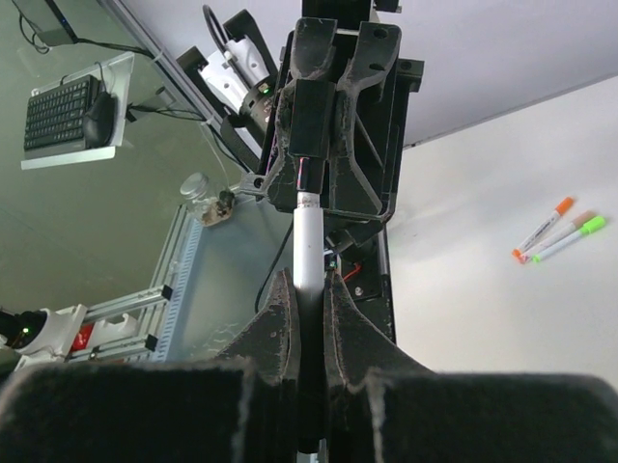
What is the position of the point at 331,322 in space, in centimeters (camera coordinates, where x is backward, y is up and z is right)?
(-9.6, -2.1, 0.5)

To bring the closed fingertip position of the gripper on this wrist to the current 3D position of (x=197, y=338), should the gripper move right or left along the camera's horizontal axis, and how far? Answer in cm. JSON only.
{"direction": "left", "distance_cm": 21.8}

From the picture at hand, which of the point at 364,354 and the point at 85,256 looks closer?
the point at 364,354

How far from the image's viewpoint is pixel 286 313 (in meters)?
0.10

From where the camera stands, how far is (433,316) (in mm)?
607

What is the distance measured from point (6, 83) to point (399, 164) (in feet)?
4.12

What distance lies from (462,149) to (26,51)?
99.9 cm

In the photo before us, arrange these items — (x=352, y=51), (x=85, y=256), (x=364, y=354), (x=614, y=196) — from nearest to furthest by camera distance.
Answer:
(x=364, y=354), (x=352, y=51), (x=614, y=196), (x=85, y=256)

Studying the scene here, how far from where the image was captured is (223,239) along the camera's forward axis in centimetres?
97.0

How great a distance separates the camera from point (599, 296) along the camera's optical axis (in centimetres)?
51.3

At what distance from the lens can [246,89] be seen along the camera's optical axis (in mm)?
400

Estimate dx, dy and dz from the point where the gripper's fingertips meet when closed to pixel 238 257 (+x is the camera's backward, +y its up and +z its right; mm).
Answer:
(-752, -38, -152)

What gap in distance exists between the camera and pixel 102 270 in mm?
1772

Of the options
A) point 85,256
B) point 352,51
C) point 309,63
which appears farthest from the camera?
point 85,256

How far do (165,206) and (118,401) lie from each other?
150.3 centimetres

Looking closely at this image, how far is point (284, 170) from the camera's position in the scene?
0.524ft

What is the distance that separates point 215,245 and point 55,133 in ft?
1.31

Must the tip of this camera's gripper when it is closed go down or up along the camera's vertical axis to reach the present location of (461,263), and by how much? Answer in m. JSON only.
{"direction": "down", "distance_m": 0.033}

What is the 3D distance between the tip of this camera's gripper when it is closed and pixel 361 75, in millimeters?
95

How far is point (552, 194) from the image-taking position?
2.072 feet

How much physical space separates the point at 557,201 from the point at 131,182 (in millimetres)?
1302

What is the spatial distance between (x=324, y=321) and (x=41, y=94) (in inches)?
41.98

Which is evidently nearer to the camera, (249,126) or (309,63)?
(309,63)

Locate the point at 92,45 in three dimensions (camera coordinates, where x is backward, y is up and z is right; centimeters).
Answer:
(-79.4, 35.3, -41.1)

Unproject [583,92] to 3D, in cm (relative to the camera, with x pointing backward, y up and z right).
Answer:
(-72.4, 24.9, 49.0)

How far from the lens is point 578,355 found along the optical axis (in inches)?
19.08
